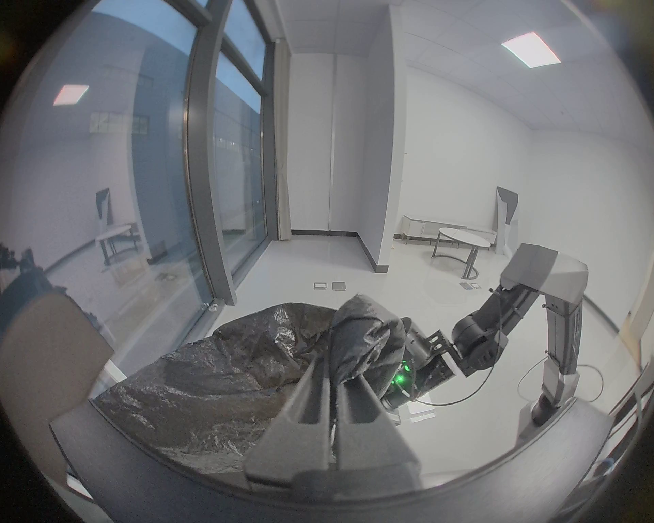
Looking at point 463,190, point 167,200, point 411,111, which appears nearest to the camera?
point 167,200

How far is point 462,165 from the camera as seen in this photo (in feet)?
7.298

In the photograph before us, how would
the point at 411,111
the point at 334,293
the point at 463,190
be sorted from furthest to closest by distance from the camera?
the point at 463,190
the point at 411,111
the point at 334,293

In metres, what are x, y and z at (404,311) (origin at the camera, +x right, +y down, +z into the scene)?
(0.614, 0.393, 1.301)

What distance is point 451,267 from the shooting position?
2014 millimetres

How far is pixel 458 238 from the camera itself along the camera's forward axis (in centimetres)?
172.8

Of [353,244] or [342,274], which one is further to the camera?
[353,244]

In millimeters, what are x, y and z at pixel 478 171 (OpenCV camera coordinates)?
(2608, -1558, 2228)

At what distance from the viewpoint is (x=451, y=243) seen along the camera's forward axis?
2792 mm

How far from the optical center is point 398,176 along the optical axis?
1434 millimetres

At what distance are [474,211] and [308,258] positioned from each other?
9.993 feet

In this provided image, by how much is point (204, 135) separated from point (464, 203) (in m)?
3.547

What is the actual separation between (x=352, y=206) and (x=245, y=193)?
5.273 ft

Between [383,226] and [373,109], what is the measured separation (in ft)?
4.987

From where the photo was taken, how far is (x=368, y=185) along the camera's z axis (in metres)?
2.177

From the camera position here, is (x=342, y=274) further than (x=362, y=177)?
No

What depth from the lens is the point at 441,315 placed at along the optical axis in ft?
4.064

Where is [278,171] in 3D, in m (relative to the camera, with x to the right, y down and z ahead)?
(-0.649, -1.230, 2.181)

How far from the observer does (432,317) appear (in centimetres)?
122.8

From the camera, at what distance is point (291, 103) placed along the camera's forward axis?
6.381 ft

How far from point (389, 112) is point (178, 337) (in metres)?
2.380

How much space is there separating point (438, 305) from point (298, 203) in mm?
2289

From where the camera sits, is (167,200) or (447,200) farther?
(447,200)
